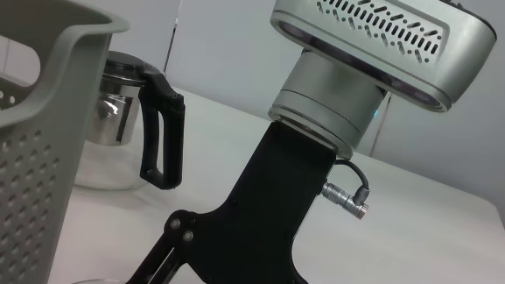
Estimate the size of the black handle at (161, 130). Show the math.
Physical size ≈ 10.9 cm
Endpoints: (161, 74), (161, 188)
Size in the image = 188 − 74 = 114 px
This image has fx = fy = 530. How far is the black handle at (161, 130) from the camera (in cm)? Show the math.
Distance from the camera = focal length × physical size / size in the image = 530 × 10.9 / 114 = 50.7 cm
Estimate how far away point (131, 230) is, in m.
0.456
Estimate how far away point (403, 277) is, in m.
0.515
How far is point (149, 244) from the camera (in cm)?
44.3
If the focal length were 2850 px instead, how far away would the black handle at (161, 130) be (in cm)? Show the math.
Distance from the camera = focal length × physical size / size in the image = 2850 × 10.9 / 114 = 272.5 cm
